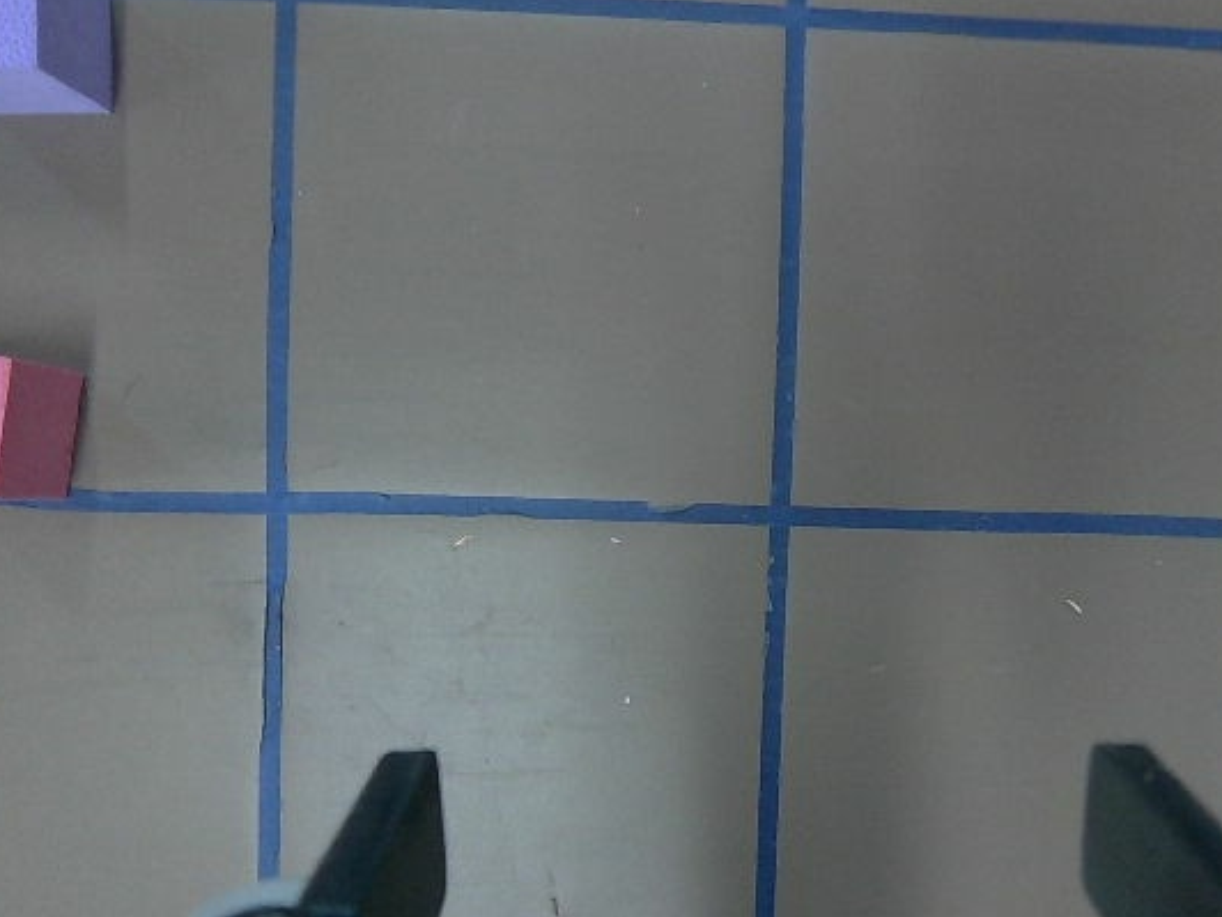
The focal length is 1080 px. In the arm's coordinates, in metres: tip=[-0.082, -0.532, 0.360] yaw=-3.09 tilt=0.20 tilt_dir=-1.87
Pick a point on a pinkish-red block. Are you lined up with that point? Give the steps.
Pinkish-red block: pixel (5, 412)
Where the gripper would land: (674, 579)
Error right in the picture ≈ -0.280 m
Error up in the picture ≈ 0.078 m
Picture right, in the arm's axes = (cos(yaw), sin(yaw)) = (cos(-3.09), sin(-3.09)) = (-0.999, -0.052)
Picture up, in the arm's axes = (-sin(yaw), cos(yaw)) = (0.052, -0.999)
Move = error right × picture right + error up × picture up = -0.280 × (-0.999, -0.052) + 0.078 × (0.052, -0.999) = (0.284, -0.063) m
New position = tip + move = (-0.082, -0.532) + (0.284, -0.063) = (0.202, -0.595) m
Length of the move = √(0.284² + (-0.063)²) = 0.291 m
Lined up (within 0.02 m)? 0.291 ≥ 0.02, so no
